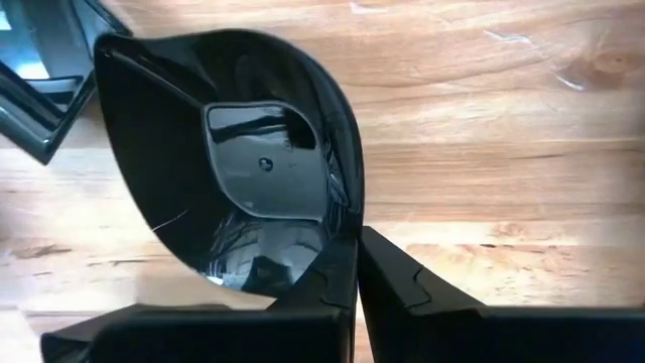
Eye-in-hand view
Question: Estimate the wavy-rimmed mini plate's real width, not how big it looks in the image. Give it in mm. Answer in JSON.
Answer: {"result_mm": 93}

